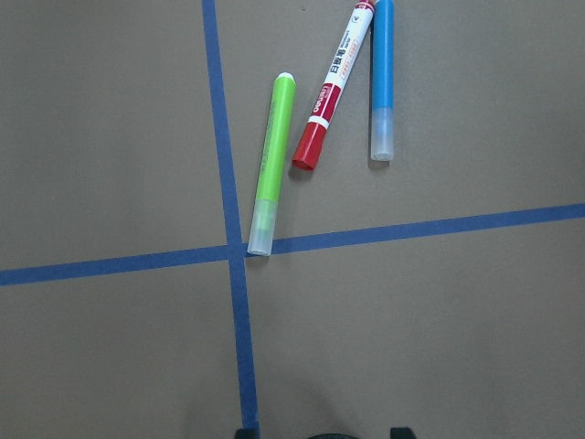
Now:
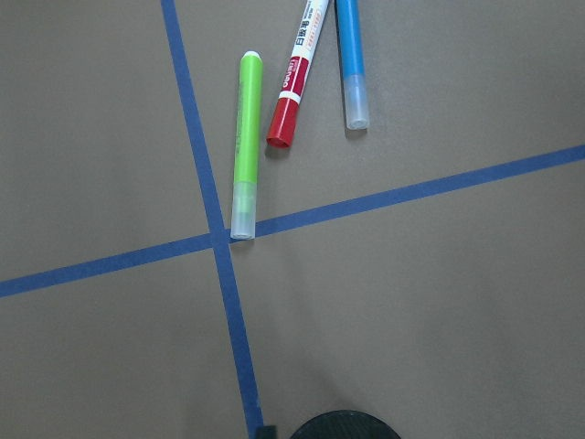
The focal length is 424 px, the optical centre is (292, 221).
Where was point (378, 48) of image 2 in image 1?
[409, 84]
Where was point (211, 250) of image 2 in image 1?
[226, 262]
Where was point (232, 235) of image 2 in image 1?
[249, 250]
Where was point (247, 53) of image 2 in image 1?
[282, 74]
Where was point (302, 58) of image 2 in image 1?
[334, 86]
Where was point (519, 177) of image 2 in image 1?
[531, 226]
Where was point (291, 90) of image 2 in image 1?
[320, 115]
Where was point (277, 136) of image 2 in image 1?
[302, 159]
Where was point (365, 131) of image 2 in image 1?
[387, 163]
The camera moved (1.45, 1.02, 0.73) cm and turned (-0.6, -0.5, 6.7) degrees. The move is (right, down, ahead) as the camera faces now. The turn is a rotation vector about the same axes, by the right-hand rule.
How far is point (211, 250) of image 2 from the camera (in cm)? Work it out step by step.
Same point in image 1: (226, 262)
Lens distortion: small
Corrected for the turn = (226, 262) rotated by (0.6, 0.5, -6.7) degrees = (235, 265)
Disparity in x = 235 - 211 = 24 px
Pixels from centre = 235 - 292 = -57 px
Depth = (focal length * move right - pixels from centre * move ahead) / disparity = (424 * 1.45 - (-57) * 0.73) / 24 = (614.8 - (-41.61)) / 24 = 656.41 / 24 = 27.4 cm
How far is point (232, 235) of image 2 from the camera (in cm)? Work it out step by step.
Same point in image 1: (249, 250)
Lens distortion: small
Corrected for the turn = (249, 250) rotated by (0.6, 0.5, -6.7) degrees = (256, 250)
Disparity in x = 256 - 232 = 24 px
Pixels from centre = 256 - 292 = -36 px
Depth = (focal length * move right - pixels from centre * move ahead) / disparity = (424 * 1.45 - (-36) * 0.73) / 24 = (614.8 - (-26.28)) / 24 = 641.08 / 24 = 26.7 cm
